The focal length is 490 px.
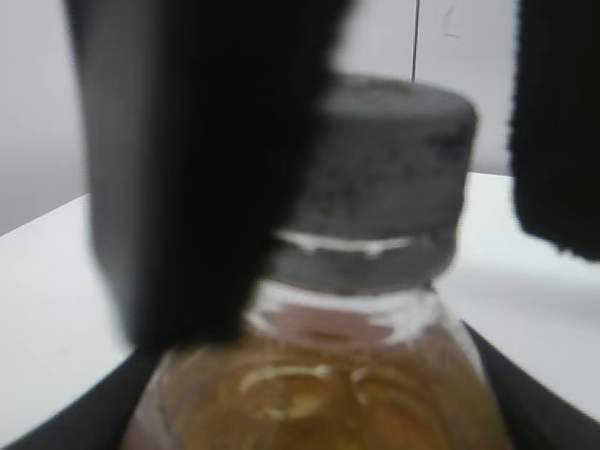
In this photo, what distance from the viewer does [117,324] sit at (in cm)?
35.1

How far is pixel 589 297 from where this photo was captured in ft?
1.183

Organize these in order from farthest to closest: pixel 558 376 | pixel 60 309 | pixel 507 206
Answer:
pixel 507 206 > pixel 60 309 > pixel 558 376

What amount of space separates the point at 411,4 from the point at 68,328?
486mm

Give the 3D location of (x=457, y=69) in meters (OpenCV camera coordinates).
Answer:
(0.185, -0.182, 0.577)

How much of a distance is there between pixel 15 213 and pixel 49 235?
150mm

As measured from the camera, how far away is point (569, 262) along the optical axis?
403 mm

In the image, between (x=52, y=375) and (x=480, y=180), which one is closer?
(x=52, y=375)

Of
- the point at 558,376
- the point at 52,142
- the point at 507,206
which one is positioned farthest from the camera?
the point at 52,142

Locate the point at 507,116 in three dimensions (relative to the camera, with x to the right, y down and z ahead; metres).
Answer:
(0.242, -0.128, 0.578)

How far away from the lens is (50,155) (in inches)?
24.27

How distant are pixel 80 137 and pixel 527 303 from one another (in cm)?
56.0

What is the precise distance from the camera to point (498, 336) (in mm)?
326

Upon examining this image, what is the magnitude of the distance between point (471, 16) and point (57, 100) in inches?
19.58

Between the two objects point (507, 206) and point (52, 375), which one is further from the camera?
point (507, 206)

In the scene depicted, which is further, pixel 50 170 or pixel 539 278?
pixel 50 170

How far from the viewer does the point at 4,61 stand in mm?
547

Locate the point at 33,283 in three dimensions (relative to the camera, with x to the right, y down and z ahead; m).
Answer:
(-0.215, 0.047, 0.405)

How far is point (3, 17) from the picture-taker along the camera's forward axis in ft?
1.757

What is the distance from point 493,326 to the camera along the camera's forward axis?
0.335m

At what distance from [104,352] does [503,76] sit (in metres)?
0.497

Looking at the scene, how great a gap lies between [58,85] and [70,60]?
0.035 m

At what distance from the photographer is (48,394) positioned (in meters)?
0.294
